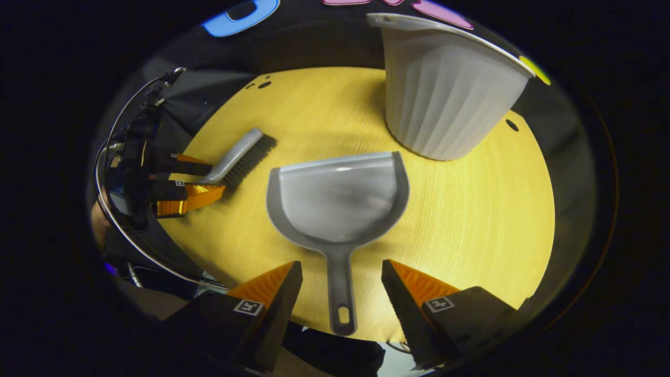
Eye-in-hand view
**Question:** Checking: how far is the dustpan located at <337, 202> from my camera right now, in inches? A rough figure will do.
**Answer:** 9 in

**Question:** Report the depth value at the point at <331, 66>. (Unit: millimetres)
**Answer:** 416 mm

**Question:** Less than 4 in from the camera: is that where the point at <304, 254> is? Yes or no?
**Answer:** no

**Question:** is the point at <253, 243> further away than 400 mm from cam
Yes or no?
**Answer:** no

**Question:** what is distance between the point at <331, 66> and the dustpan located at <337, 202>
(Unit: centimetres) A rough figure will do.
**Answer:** 51 cm

